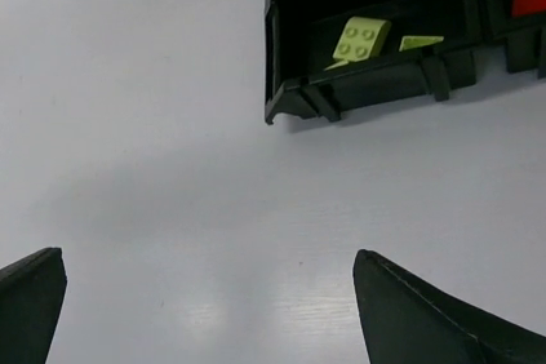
(1) What distance separates the pale green block @ (363, 38) from the camera? Report lengths in m.
Solution: 0.426 m
(2) sideways move needed to align with the pale green block @ (363, 38)? Report lengths in m.
Solution: 0.119 m right
